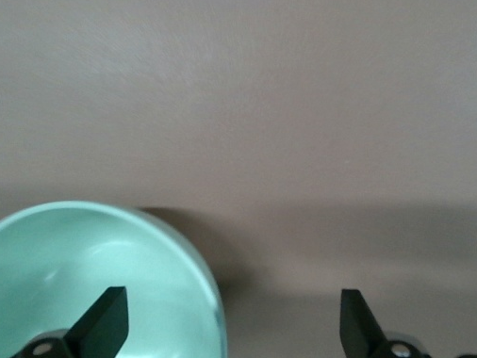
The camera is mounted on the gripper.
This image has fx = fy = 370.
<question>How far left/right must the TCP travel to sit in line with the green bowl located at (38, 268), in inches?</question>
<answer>Left by 4.5 in</answer>
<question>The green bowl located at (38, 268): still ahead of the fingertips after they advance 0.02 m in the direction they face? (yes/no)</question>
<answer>Yes</answer>
